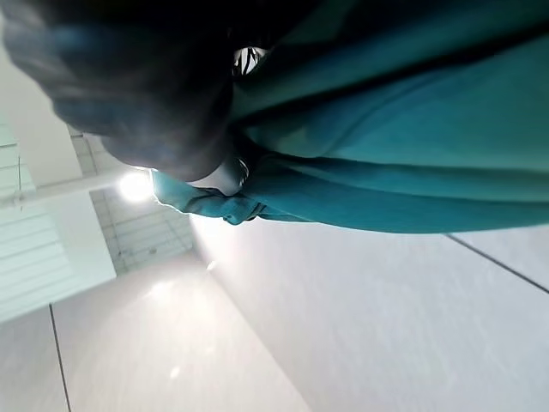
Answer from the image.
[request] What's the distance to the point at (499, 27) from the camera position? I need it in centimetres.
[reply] 9.5cm
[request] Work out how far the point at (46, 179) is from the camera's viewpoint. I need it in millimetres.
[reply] 1249mm
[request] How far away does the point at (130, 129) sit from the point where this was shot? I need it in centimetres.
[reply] 7.2cm
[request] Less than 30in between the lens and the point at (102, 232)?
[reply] no
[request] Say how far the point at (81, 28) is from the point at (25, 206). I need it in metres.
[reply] 1.618m
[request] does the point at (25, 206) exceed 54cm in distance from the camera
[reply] yes
